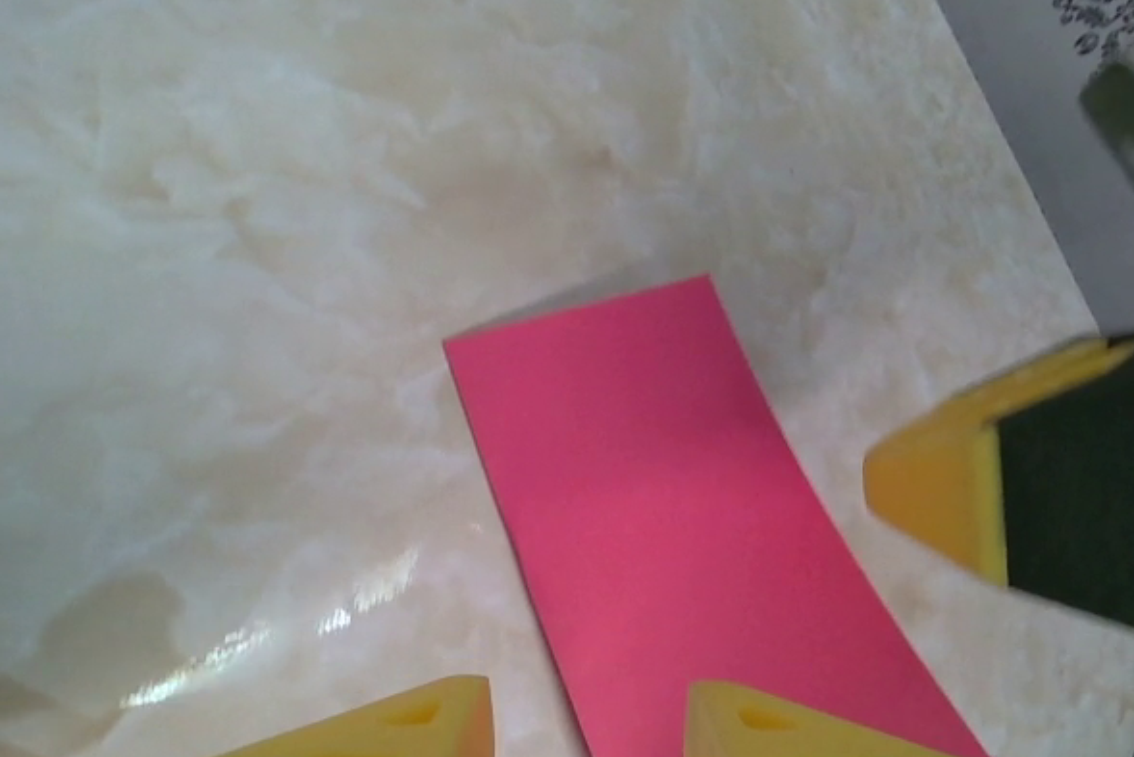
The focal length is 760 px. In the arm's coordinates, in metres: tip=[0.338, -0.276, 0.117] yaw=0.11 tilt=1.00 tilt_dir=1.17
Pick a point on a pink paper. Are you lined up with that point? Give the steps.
Pink paper: at (684, 557)
Going straight down, the gripper lands at: (316, 719)
Offset right in the image ≈ 0.111 m
Offset up in the image ≈ 0.051 m
Image right, in the arm's axes = (cos(yaw), sin(yaw)) = (cos(0.11), sin(0.11)) = (0.994, 0.110)
Image up, in the arm's axes = (-sin(yaw), cos(yaw)) = (-0.110, 0.994)
Move = offset right * image right + offset up * image up = 0.111 * (0.994, 0.110) + 0.051 * (-0.110, 0.994) = (0.105, 0.063) m
Target = tip + move = (0.338, -0.276) + (0.105, 0.063) = (0.443, -0.213) m
Length of the move = sqrt(0.105^2 + 0.063^2) = 0.122 m
Lined up (within 0.02 m)? 0.122 >= 0.02, so no
